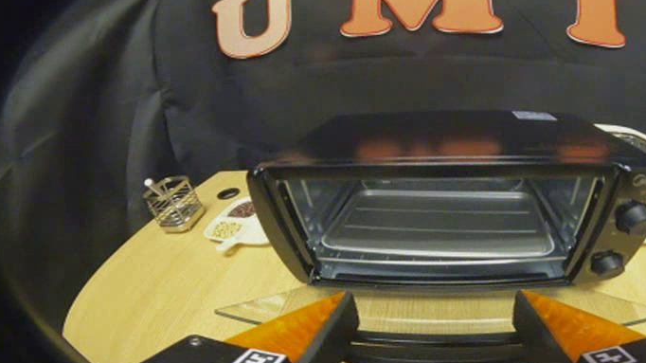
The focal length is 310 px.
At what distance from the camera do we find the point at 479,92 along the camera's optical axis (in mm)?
593

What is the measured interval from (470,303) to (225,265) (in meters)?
0.340

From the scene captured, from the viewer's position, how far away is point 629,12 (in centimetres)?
31.7

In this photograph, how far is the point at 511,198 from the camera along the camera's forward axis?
1.049ft

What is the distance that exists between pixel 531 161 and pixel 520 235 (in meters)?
0.118

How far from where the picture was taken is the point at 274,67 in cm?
76.5

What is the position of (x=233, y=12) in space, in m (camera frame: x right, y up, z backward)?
(-0.320, 0.537, -0.728)

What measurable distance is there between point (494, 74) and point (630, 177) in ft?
1.734

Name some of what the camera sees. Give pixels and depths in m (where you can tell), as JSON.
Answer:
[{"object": "black toaster oven", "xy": [461, 194], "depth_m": 0.360}, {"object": "wire basket", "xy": [174, 203]}, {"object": "wire rack", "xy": [438, 223]}]

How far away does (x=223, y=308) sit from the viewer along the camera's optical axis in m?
0.337

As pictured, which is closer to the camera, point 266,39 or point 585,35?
point 585,35

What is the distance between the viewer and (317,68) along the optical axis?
719 mm

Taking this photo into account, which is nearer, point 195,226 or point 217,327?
point 217,327

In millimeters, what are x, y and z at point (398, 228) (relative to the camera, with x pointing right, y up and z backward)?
(79, -58, -317)

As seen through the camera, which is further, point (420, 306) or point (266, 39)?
point (266, 39)

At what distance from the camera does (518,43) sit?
50.1 centimetres

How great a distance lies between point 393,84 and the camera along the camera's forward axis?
0.666 meters

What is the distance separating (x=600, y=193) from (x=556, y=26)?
57.4 cm
